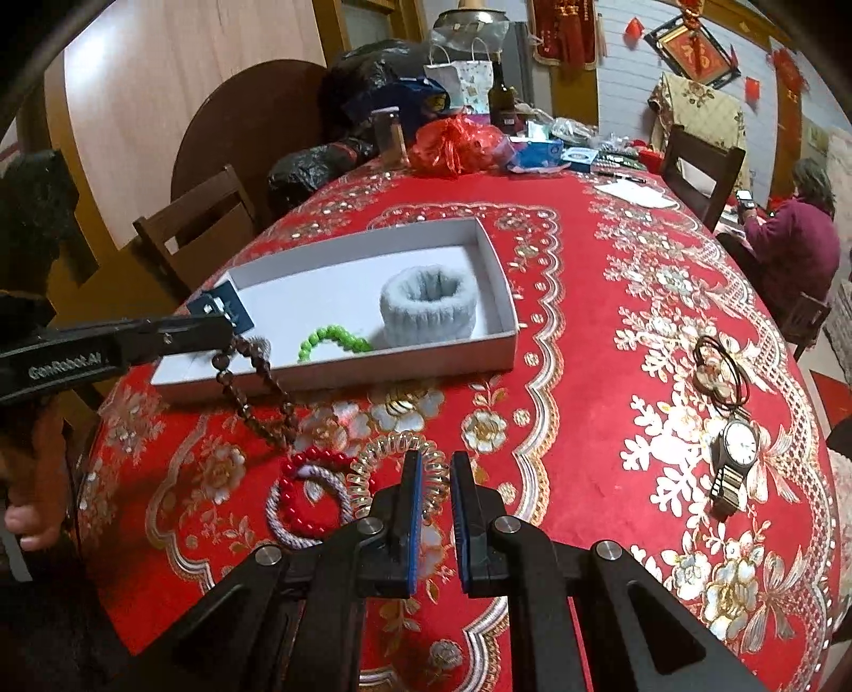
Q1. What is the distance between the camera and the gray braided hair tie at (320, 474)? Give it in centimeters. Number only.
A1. 19.0

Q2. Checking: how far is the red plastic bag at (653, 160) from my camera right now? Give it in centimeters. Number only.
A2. 95.4

